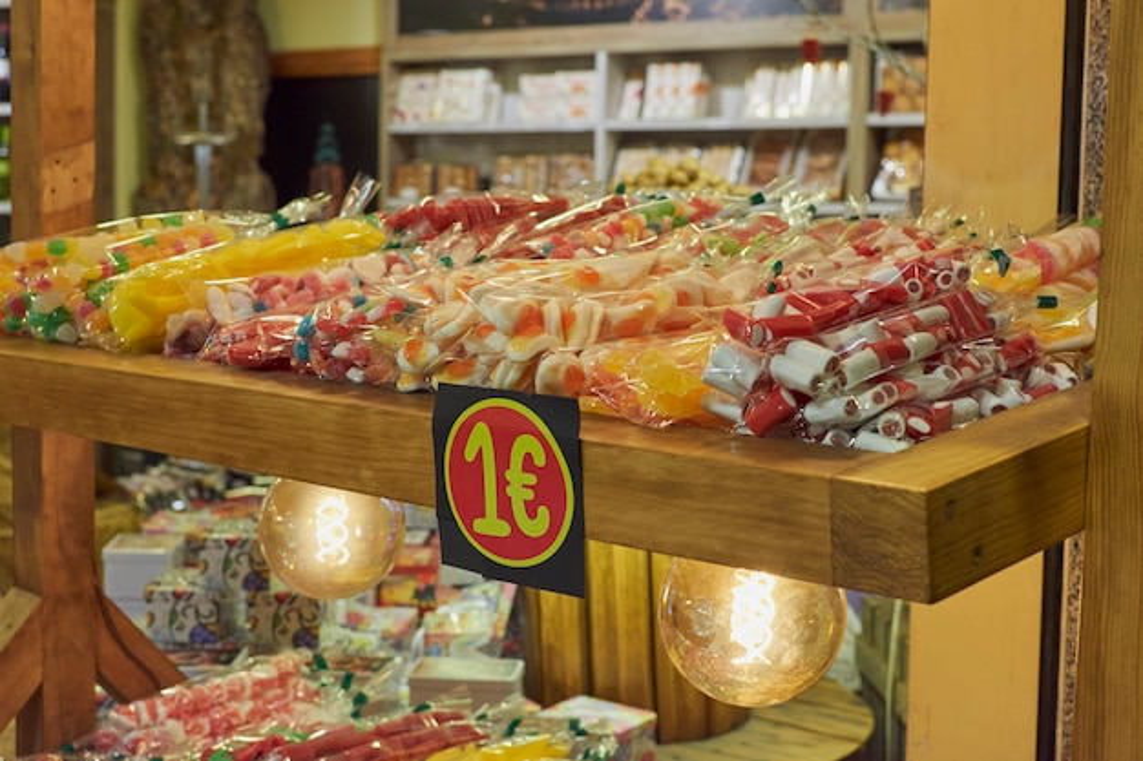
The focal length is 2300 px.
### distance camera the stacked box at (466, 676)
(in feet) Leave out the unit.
9.9

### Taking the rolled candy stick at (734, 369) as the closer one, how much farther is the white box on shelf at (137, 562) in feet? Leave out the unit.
5.3

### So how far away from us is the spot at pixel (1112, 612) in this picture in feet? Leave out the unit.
6.2

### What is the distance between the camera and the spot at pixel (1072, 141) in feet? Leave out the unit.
8.0

